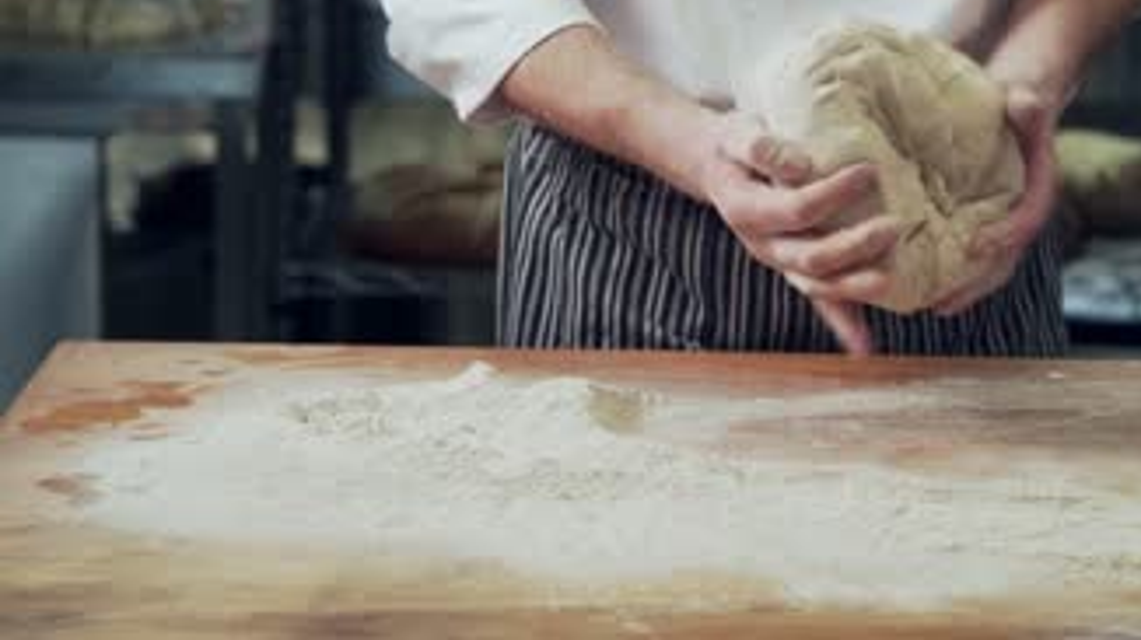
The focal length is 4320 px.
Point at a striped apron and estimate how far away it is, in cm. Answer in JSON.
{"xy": [698, 274], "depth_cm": 318.9}
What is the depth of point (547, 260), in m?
3.275
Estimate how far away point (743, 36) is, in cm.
321.4
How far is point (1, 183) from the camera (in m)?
5.209
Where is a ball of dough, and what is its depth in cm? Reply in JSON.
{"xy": [901, 141], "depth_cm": 313.0}
